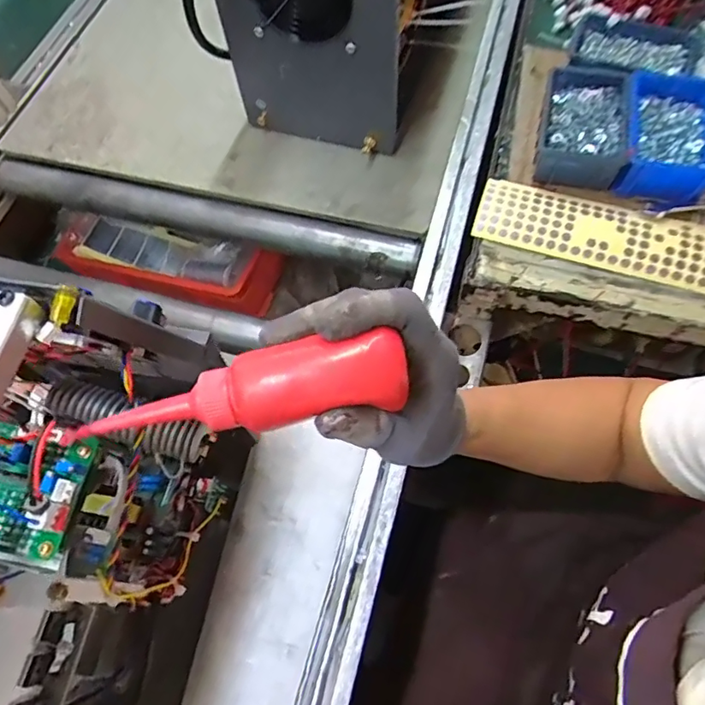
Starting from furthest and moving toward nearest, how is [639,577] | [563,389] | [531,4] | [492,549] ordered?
[531,4], [492,549], [563,389], [639,577]

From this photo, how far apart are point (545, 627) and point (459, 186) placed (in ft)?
1.66

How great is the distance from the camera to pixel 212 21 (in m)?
0.58

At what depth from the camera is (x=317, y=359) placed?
24.4 centimetres

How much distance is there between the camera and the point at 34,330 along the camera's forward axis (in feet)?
0.82

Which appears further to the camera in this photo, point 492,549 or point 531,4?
point 531,4

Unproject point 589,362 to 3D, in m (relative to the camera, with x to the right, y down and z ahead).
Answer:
(0.456, 0.019, 1.002)

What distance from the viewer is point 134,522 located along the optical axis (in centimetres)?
46.2

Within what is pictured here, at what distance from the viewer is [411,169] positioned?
683mm

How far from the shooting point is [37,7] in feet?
2.82

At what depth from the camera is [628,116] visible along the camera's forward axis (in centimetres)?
62.1

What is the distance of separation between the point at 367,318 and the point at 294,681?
345mm

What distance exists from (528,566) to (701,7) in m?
0.86

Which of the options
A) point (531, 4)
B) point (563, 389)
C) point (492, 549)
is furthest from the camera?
point (531, 4)

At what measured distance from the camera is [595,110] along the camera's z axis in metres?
0.62

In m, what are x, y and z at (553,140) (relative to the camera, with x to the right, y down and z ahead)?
(0.231, -0.243, 0.600)

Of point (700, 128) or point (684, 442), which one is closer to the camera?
point (684, 442)

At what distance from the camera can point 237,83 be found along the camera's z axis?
642mm

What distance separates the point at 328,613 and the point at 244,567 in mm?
83

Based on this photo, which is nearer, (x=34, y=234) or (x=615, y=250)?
(x=615, y=250)

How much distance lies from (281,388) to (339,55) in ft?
1.52

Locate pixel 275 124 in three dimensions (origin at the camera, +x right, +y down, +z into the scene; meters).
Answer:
(-0.100, -0.299, 0.685)

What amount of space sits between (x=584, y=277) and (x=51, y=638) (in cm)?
55.7
